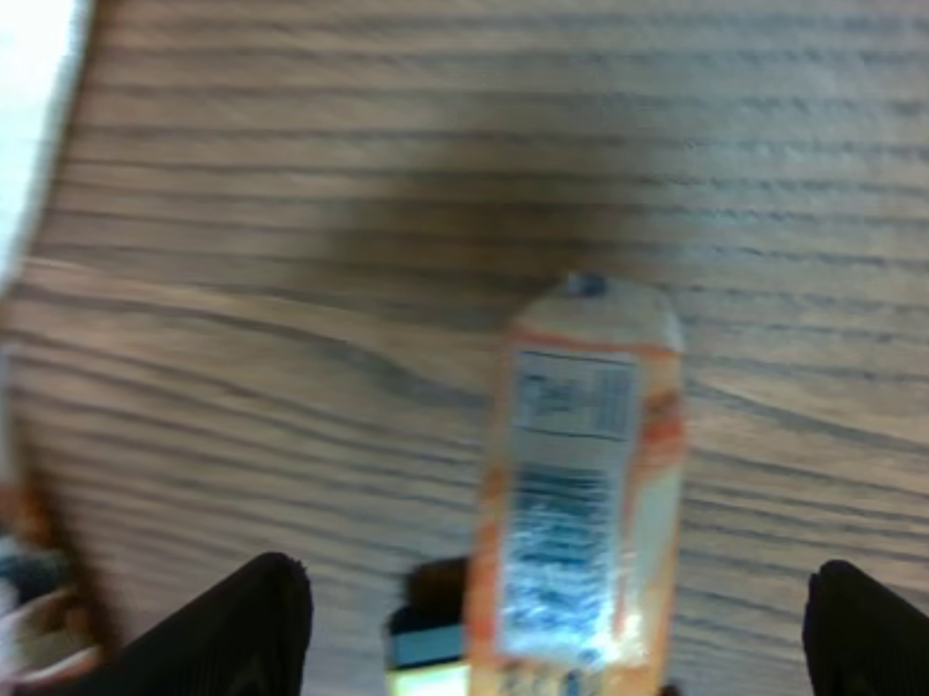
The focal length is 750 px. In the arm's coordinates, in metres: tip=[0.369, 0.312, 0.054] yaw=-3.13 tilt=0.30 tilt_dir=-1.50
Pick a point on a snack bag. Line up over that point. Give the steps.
Snack bag: at (571, 588)
Spot straight below the gripper: (561, 564)
Gap right in the image ≈ 0.001 m
Gap up in the image ≈ -0.004 m
Image right, in the arm's axes = (cos(yaw), sin(yaw)) = (cos(-3.13), sin(-3.13)) = (-1.000, -0.012)
Image up, in the arm's axes = (-sin(yaw), cos(yaw)) = (0.012, -1.000)
Move = gap right × image right + gap up × image up = 0.001 × (-1.000, -0.012) + (-0.004) × (0.012, -1.000) = (-0.001, 0.004) m
Target = tip + move = (0.369, 0.312) + (-0.001, 0.004) = (0.368, 0.316) m
Distance to move = √((-0.001)² + 0.004²) = 0.004 m
Lined up before the move (within 0.02 m)? 0.004 < 0.02, so yes
